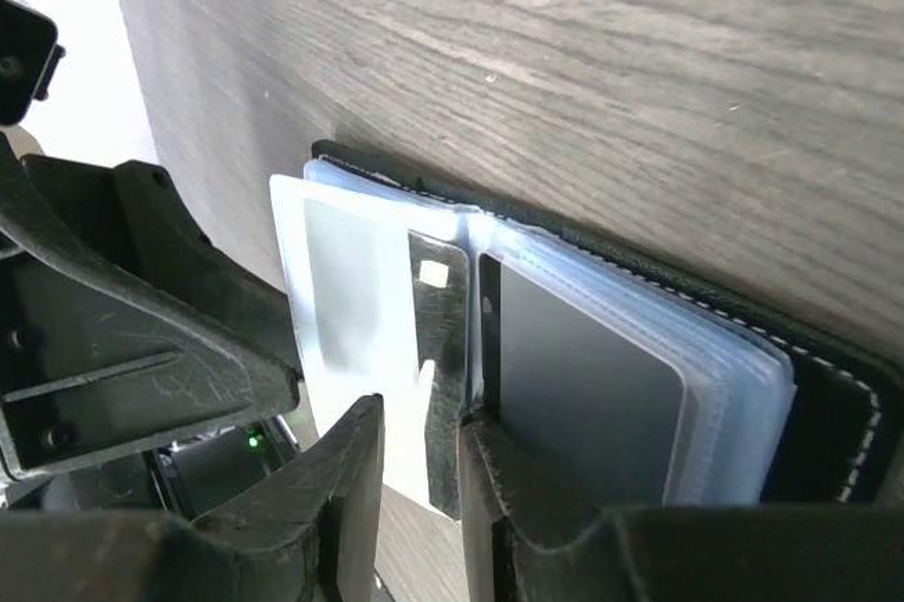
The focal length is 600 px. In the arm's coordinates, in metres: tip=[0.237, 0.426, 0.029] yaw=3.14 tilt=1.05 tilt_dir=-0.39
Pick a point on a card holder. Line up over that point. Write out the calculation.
Card holder: pixel (852, 412)
Spot straight below the gripper: (431, 408)
Offset right in the picture ≈ 0.081 m
Offset up in the picture ≈ 0.047 m
Picture right, in the arm's axes = (cos(yaw), sin(yaw)) = (cos(3.14), sin(3.14)) = (-1.000, 0.002)
Picture up, in the arm's axes = (-sin(yaw), cos(yaw)) = (-0.002, -1.000)
Move = offset right × picture right + offset up × picture up = 0.081 × (-1.000, 0.002) + 0.047 × (-0.002, -1.000) = (-0.081, -0.047) m
Goal = tip + move = (0.237, 0.426) + (-0.081, -0.047) = (0.156, 0.379) m
Distance to move = √((-0.081)² + (-0.047)²) = 0.094 m
Lined up to begin with (within 0.02 m)? 0.094 ≥ 0.02, so no
